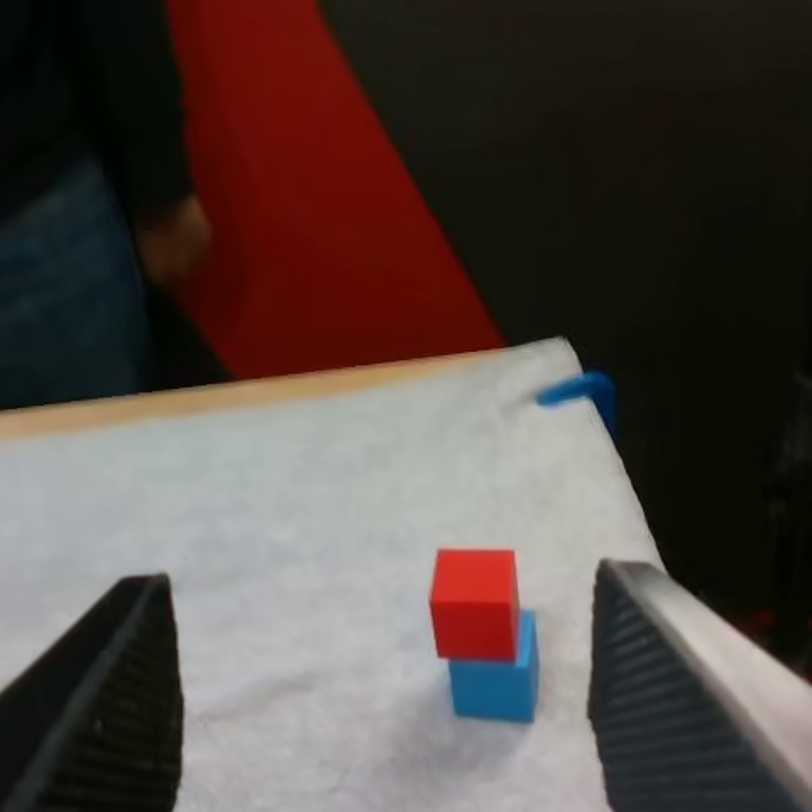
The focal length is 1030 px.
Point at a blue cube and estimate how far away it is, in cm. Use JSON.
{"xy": [496, 672], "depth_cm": 50.5}
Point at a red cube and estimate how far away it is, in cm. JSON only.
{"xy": [476, 599], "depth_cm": 48.8}
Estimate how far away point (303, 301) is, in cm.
111.4
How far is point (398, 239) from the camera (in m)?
1.072
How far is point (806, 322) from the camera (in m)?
0.832
